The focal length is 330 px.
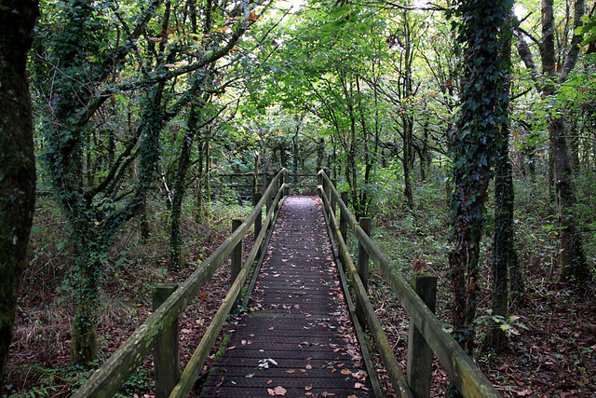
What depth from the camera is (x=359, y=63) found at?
29.9 ft

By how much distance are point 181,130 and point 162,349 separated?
6.47m

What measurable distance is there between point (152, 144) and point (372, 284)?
203 inches

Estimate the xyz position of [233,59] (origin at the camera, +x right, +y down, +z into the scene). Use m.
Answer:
(-0.94, -2.04, 4.84)

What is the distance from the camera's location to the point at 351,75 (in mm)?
10180

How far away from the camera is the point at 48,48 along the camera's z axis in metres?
4.11

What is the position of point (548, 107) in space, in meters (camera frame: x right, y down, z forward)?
(3.88, -1.41, 5.14)

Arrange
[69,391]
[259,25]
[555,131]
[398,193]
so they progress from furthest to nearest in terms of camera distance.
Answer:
[398,193] → [259,25] → [555,131] → [69,391]

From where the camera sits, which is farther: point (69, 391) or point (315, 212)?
point (315, 212)

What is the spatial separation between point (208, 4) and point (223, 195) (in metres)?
7.03

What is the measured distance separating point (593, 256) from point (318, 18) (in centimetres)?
706

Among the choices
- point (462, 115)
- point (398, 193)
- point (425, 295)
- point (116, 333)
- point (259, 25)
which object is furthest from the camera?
point (398, 193)

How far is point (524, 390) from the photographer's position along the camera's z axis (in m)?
4.00

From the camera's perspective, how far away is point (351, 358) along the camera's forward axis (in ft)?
11.3

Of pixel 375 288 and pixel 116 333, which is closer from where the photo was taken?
pixel 116 333

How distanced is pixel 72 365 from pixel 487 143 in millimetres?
5094

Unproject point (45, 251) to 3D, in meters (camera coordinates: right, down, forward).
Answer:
(-4.16, 0.86, 5.47)

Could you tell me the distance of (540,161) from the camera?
17172 millimetres

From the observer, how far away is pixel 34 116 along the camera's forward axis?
4391 mm

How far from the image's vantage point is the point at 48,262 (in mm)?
5027

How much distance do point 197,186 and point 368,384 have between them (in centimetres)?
790

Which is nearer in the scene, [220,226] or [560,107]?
[560,107]

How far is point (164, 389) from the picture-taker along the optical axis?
2174 millimetres
